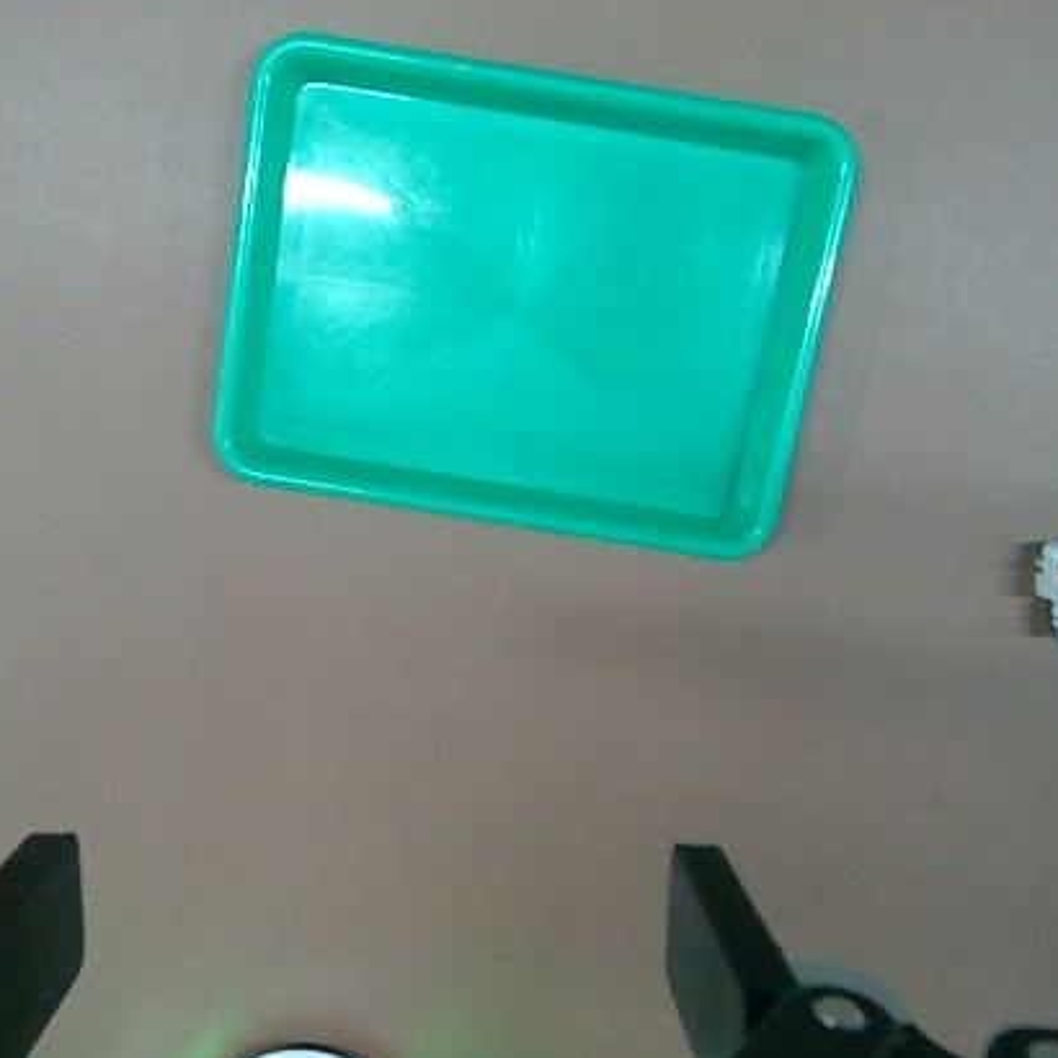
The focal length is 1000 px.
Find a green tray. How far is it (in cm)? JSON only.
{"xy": [530, 292], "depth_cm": 59.0}
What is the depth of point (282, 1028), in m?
0.71
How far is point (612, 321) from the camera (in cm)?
59.2
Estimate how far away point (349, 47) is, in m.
0.54
